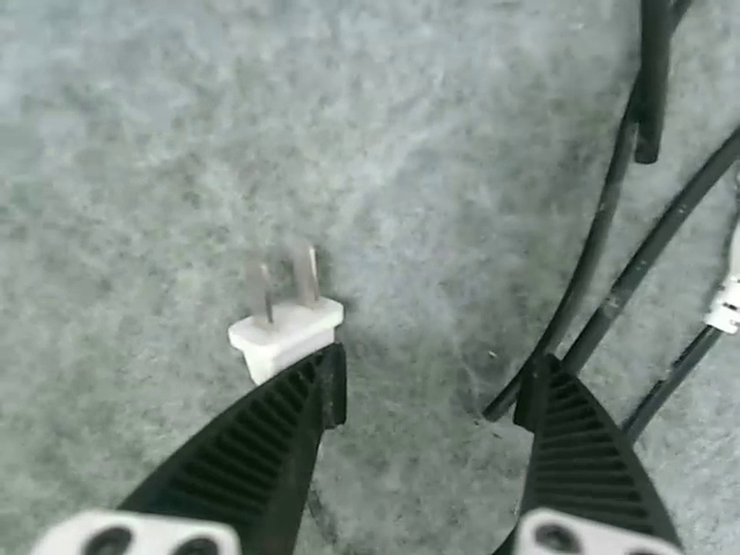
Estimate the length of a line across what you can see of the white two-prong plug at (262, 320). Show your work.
Physical size ~ 2.4 cm
Edge pixels: (229, 340), (318, 288)
Apparent size = sqrt((318 - 229)**2 + (340 - 288)**2) = 103 px
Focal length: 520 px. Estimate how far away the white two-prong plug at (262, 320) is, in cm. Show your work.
Distance from the camera = focal length * physical size / apparent size = 520 * 2.4 / 103 = 12.1 cm
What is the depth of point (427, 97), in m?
0.12
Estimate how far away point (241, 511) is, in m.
0.08
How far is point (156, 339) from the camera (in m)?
0.12
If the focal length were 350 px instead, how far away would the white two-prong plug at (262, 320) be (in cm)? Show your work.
Distance from the camera = focal length * physical size / apparent size = 350 * 2.4 / 103 = 8.2 cm
